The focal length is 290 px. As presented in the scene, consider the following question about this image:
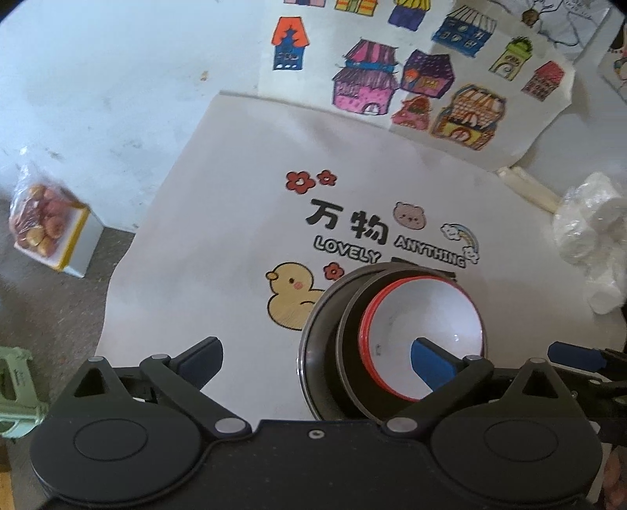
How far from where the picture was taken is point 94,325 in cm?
83.8

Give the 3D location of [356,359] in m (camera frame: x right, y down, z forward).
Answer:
(0.027, 0.061, 0.195)

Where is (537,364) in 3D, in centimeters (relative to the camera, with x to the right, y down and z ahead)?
(7.5, 3.2, 7.5)

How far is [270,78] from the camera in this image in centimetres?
32.0

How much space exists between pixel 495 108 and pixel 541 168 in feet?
0.46

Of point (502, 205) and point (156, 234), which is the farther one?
point (502, 205)

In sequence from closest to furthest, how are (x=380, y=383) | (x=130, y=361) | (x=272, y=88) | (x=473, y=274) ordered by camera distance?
(x=380, y=383) → (x=130, y=361) → (x=473, y=274) → (x=272, y=88)

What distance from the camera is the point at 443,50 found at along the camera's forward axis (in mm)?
233

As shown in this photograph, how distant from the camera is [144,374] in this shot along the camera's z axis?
3.10 inches

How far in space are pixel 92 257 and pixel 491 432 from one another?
1252 mm

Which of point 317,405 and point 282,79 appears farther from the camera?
point 282,79

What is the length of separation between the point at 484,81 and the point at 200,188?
0.36 m

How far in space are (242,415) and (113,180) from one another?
70.4cm

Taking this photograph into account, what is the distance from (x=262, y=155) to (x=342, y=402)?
0.27m

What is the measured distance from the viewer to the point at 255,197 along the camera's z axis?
0.30 meters

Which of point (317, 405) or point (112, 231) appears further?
point (112, 231)

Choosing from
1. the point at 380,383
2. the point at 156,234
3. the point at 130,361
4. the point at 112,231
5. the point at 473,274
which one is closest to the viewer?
the point at 380,383

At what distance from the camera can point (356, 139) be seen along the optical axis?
34.5cm

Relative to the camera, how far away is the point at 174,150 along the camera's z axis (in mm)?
479

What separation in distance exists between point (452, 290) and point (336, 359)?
99mm

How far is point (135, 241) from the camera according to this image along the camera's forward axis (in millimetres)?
265

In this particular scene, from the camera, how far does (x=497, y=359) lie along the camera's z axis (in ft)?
0.89

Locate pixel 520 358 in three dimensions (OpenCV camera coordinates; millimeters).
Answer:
(242, 104, 275)
